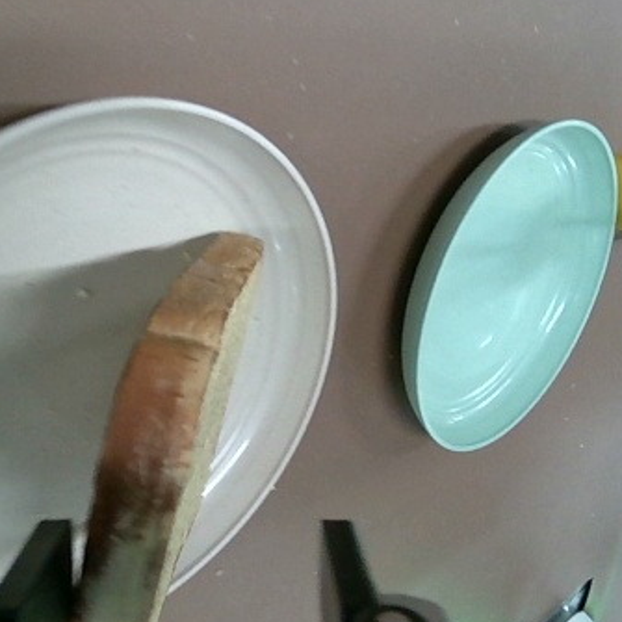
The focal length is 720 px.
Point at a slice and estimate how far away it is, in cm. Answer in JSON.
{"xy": [175, 385], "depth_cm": 14.9}
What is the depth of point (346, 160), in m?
0.32
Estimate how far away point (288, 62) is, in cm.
27.9
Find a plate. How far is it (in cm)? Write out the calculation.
Location: (515, 260)
Edges: (436, 440), (578, 121)
Apparent size = √((578 - 436)² + (440 - 121)²) = 349 px
True size ≈ 19.8 cm
Depth = focal length · true size / apparent size = 720 · 19.8 / 349 = 40.8 cm
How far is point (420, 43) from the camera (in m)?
0.33
